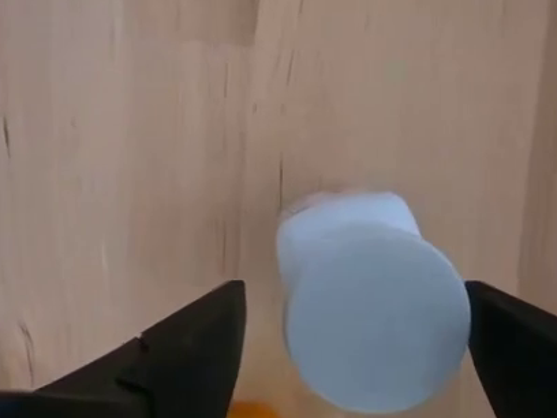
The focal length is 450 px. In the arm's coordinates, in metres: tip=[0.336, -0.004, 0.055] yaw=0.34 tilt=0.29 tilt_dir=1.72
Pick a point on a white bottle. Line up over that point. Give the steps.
White bottle: at (377, 308)
Where the gripper would land: (360, 296)
Gap right in the image: about 0.001 m
Gap up in the image: about 0.003 m
Image right, in the arm's axes = (cos(yaw), sin(yaw)) = (cos(0.34), sin(0.34)) = (0.943, 0.333)
Image up, in the arm's axes = (-sin(yaw), cos(yaw)) = (-0.333, 0.943)
Move = gap right * image right + gap up * image up = 0.001 * (0.943, 0.333) + 0.003 * (-0.333, 0.943) = (0.000, 0.003) m
Target = tip + move = (0.336, -0.004) + (0.000, 0.003) = (0.336, -0.001) m
Length of the move = sqrt(0.000^2 + 0.003^2) = 0.003 m
Lined up already (within 0.02 m)? 0.003 < 0.02, so yes
